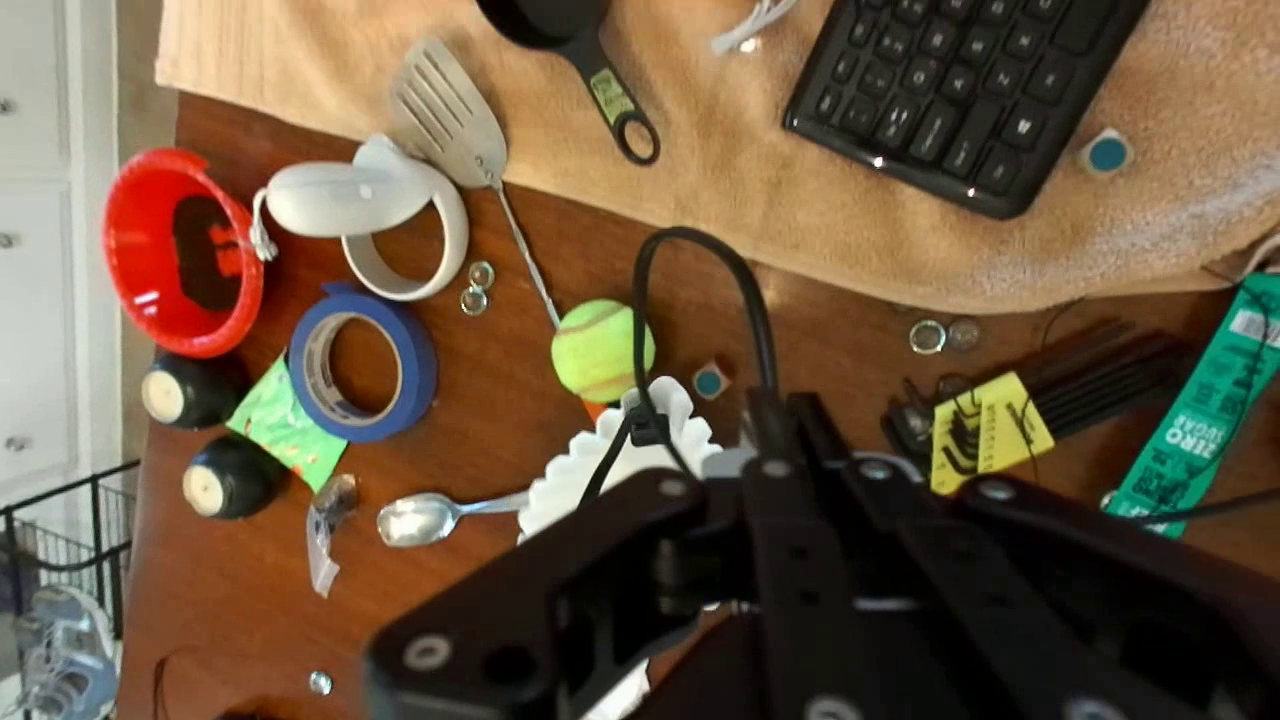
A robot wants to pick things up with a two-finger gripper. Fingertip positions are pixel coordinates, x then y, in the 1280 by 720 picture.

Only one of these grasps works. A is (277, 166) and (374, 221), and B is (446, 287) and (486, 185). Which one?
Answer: A

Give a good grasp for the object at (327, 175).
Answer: [[312, 255], [344, 144]]

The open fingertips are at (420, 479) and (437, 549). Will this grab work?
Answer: Yes

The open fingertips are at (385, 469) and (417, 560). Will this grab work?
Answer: Yes

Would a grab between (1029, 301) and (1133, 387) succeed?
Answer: No

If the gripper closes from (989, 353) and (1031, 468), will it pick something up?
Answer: Yes

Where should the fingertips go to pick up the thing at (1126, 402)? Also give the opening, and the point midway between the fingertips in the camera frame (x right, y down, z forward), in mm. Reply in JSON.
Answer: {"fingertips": [[990, 357], [1044, 460]], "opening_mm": 67, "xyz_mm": [210, 26, 413]}

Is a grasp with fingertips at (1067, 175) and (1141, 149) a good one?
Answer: Yes

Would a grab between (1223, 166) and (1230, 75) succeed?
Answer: No

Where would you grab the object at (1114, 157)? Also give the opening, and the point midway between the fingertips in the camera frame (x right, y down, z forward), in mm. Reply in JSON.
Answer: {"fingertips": [[1099, 195], [1103, 109]], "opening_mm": 42, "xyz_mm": [231, -106, 373]}

